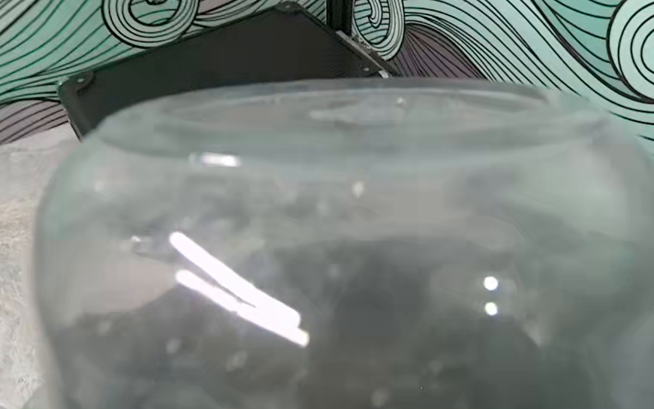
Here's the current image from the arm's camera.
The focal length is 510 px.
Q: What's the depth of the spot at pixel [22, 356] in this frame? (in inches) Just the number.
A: 16.4
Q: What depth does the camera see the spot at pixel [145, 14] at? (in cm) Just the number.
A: 59.7
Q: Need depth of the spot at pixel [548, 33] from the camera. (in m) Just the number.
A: 0.456
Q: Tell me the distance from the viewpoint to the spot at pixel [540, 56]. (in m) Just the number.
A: 0.471
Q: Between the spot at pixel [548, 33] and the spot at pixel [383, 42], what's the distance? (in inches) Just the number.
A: 10.5
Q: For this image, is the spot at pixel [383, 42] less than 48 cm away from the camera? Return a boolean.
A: False
